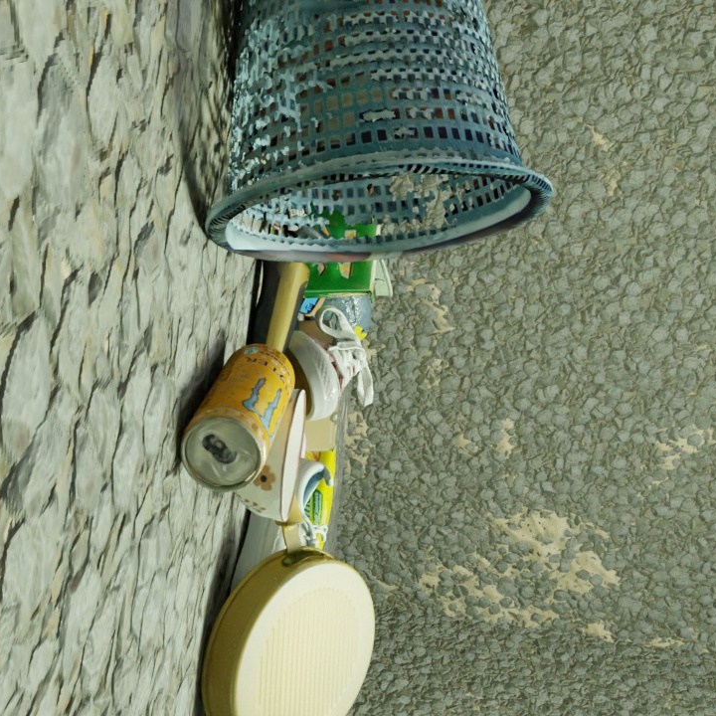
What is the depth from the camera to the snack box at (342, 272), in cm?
92.6
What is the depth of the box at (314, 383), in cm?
114.4
